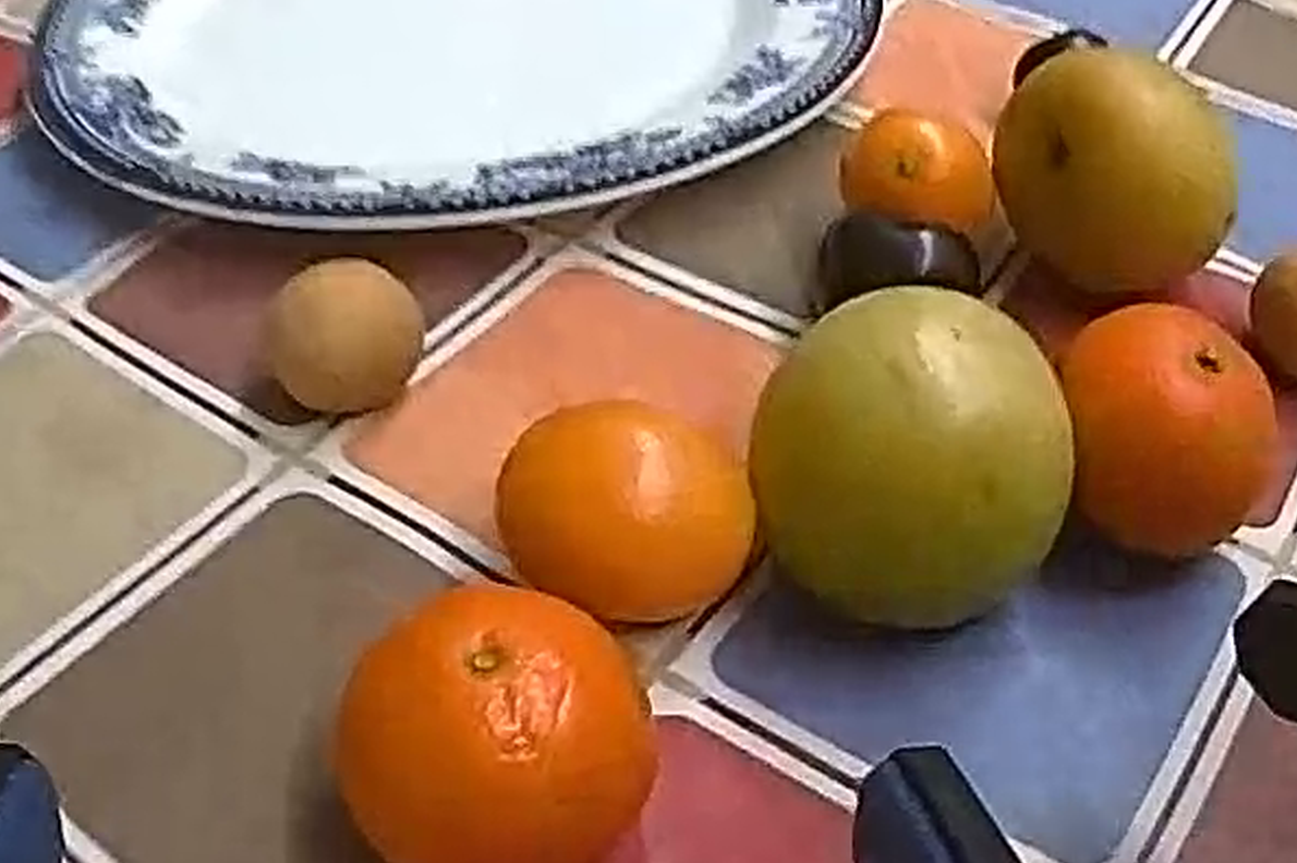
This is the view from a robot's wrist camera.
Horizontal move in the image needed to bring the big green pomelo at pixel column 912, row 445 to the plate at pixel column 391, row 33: left.
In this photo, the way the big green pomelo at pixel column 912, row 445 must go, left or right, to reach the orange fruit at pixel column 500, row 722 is left.
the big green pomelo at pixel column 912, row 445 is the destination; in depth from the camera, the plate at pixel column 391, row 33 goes closer
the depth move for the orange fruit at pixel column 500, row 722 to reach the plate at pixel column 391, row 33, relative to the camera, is farther
